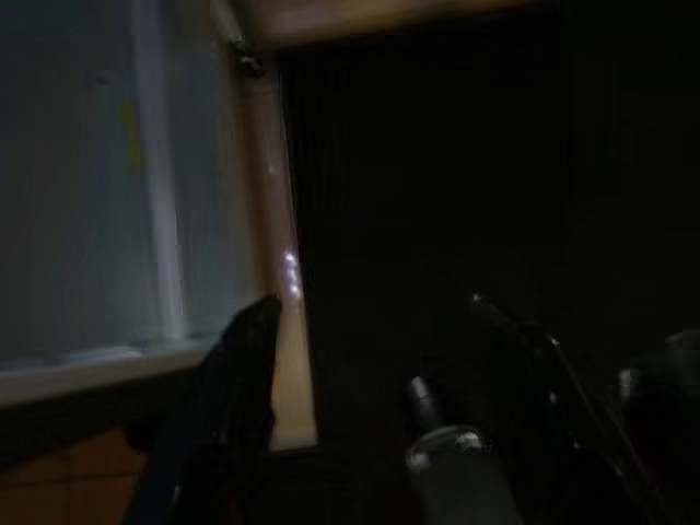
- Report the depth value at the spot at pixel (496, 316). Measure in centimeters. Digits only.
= 9.5
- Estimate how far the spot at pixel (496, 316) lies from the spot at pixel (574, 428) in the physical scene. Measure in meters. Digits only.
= 0.031
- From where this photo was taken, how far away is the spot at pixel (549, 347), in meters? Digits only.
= 0.080
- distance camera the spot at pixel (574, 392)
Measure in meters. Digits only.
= 0.072
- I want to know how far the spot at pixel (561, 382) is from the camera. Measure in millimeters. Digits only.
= 73
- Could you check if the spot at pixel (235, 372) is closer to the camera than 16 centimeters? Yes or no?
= Yes
